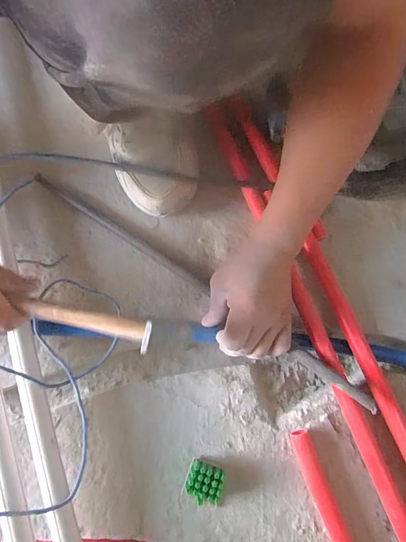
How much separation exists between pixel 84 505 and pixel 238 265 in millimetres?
321

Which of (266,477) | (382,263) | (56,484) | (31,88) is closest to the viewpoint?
(56,484)

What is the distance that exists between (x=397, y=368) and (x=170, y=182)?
377 millimetres

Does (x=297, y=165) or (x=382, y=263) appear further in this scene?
(x=382, y=263)

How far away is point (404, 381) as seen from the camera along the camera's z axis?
1.405ft

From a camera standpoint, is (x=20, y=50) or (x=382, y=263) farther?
(x=20, y=50)

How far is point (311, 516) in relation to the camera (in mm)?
383

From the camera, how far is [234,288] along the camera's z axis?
0.375m

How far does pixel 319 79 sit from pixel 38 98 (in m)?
0.440

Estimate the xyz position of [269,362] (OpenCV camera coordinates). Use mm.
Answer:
(87, 119, 455)

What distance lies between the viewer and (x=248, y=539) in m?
0.377

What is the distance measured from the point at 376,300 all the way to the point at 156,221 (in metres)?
0.312

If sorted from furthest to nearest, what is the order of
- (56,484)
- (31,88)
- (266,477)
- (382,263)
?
(31,88) → (382,263) → (266,477) → (56,484)

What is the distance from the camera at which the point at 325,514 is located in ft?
1.217

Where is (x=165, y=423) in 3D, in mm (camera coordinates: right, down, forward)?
(-45, 182, 416)

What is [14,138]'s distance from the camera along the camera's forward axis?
1.730 ft

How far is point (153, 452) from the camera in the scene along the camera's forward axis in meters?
0.406

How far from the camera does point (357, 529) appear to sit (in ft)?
1.243

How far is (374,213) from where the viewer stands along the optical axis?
1.627 feet

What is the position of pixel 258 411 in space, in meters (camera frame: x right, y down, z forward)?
(0.066, 0.168, 0.415)

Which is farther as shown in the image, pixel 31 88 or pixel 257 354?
pixel 31 88

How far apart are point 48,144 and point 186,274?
291mm

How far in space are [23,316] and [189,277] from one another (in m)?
0.202
